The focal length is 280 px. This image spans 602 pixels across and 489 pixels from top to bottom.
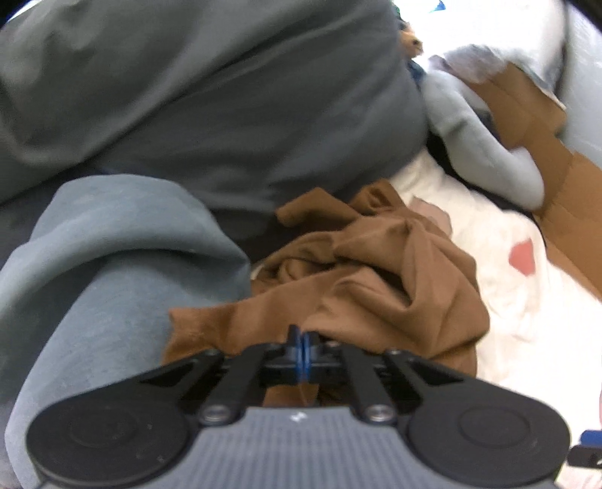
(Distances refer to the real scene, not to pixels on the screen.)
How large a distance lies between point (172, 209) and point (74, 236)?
0.240 ft

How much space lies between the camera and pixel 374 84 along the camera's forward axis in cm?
27.9

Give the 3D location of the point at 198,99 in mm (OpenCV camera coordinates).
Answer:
(-90, -140, 200)

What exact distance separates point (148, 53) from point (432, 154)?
41.4cm

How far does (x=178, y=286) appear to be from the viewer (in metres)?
0.171

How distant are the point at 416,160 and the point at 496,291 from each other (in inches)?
8.46

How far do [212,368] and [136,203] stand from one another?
135mm

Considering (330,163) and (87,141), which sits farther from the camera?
(330,163)

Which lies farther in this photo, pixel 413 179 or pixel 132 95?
pixel 413 179

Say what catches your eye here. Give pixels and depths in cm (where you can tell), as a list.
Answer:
- cardboard (527,109)
- sleeve (105,263): 13.9 cm
- duvet (211,98): 20.5 cm

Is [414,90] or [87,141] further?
[414,90]

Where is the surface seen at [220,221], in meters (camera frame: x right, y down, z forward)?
(-0.080, -0.041, 0.263)

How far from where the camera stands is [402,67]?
30.3cm

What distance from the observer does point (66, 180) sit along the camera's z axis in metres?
0.172

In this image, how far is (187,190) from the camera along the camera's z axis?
0.236 meters

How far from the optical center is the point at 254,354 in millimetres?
97

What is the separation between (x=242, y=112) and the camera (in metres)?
0.226

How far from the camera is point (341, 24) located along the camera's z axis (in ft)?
0.723
